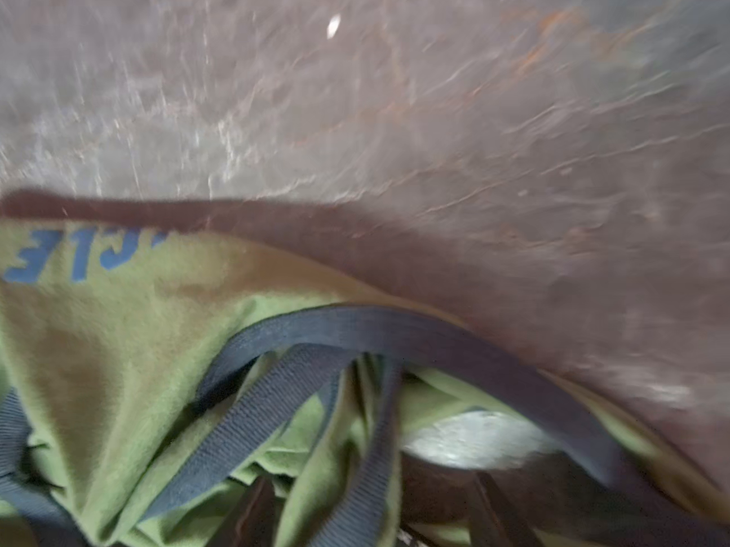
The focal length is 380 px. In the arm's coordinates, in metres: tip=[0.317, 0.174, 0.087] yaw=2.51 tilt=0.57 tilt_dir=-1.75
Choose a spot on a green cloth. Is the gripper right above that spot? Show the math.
Green cloth: pixel (89, 314)
Spot straight below the gripper: (404, 419)
Error right in the picture ≈ -0.131 m
Error up in the picture ≈ 0.040 m
Picture right, in the arm's axes = (cos(yaw), sin(yaw)) = (cos(2.51), sin(2.51)) = (-0.807, 0.590)
Picture up, in the arm's axes = (-sin(yaw), cos(yaw)) = (-0.590, -0.807)
Move = error right * picture right + error up * picture up = -0.131 * (-0.807, 0.590) + 0.040 * (-0.590, -0.807) = (0.082, -0.110) m
New position = tip + move = (0.317, 0.174) + (0.082, -0.110) = (0.399, 0.064) m
Distance to move = sqrt(0.082^2 + (-0.110)^2) = 0.137 m
Lined up (within 0.02 m)? 0.137 >= 0.02, so no
